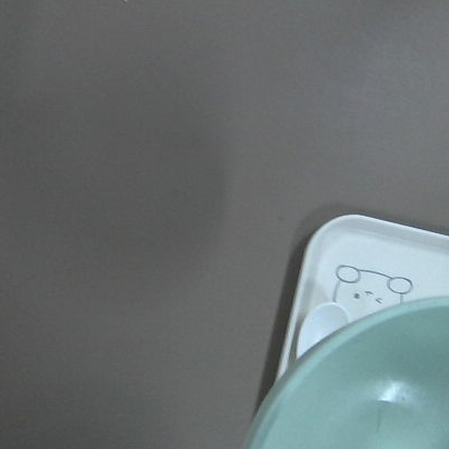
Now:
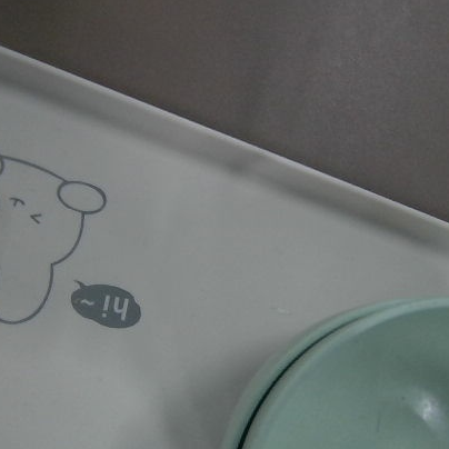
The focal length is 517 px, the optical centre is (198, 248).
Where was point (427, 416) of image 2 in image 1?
out of view
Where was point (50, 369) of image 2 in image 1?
hidden
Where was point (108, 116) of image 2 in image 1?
[409, 239]
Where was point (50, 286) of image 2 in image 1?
hidden
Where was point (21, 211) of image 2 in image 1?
[371, 298]
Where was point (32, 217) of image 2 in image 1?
[377, 300]
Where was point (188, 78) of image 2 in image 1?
[444, 209]
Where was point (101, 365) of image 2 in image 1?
hidden
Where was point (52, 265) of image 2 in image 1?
hidden
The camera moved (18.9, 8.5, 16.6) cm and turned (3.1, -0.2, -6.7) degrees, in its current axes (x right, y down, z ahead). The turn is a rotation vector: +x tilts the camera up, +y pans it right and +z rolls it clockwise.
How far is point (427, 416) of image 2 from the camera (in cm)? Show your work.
In image 1: out of view, so can't triangulate
Depth ≈ 19.7 cm
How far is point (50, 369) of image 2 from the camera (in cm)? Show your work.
In image 1: hidden, so can't triangulate
Depth ≈ 20.3 cm
